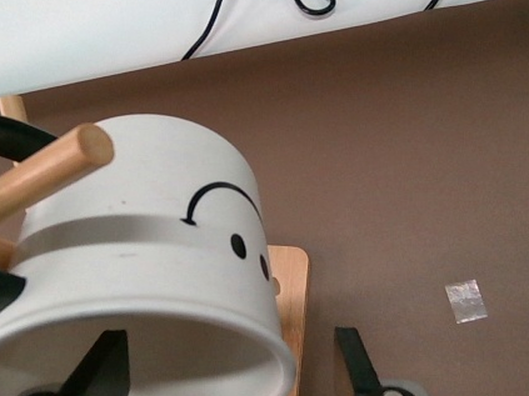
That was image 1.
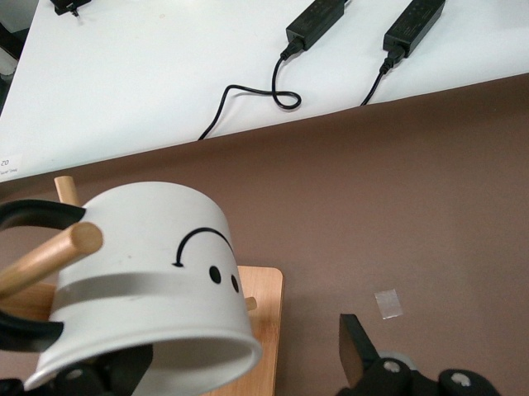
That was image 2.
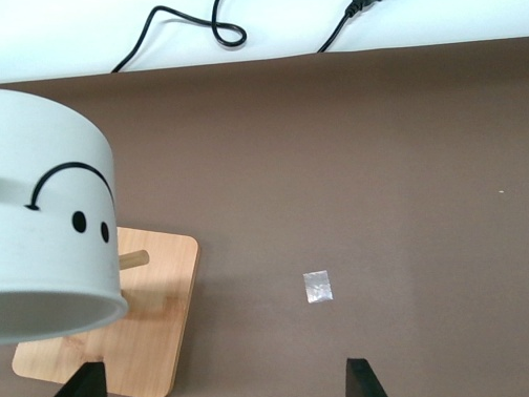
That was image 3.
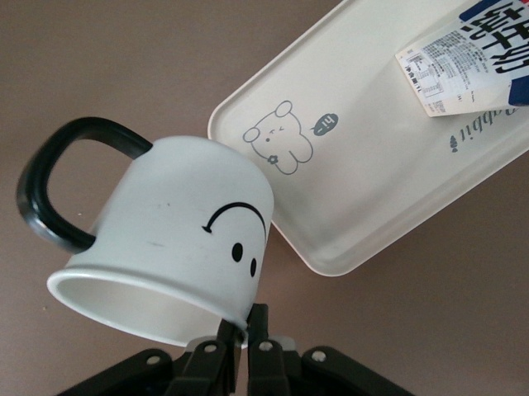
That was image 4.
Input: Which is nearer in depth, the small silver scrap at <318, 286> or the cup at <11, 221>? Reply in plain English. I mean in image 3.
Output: Between the small silver scrap at <318, 286> and the cup at <11, 221>, the one that comes first in depth is the cup.
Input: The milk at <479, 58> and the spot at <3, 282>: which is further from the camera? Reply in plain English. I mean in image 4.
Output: Between the milk at <479, 58> and the spot at <3, 282>, the one lying at greater depth is the spot at <3, 282>.
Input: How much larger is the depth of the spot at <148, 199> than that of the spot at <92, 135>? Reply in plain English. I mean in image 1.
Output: Seen from the camera, the spot at <148, 199> lies further off than the spot at <92, 135> by about 1.7 inches.
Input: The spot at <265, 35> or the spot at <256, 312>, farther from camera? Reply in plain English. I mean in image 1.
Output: From the camera's viewpoint, the farther of the spot at <265, 35> and the spot at <256, 312> is the spot at <265, 35>.
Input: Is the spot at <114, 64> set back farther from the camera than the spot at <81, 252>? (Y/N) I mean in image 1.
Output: Y
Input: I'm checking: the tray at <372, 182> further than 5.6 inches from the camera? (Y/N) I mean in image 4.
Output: Y
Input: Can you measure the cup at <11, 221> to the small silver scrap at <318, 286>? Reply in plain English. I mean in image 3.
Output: A straight line from the cup at <11, 221> to the small silver scrap at <318, 286> would be 12.2 inches long.
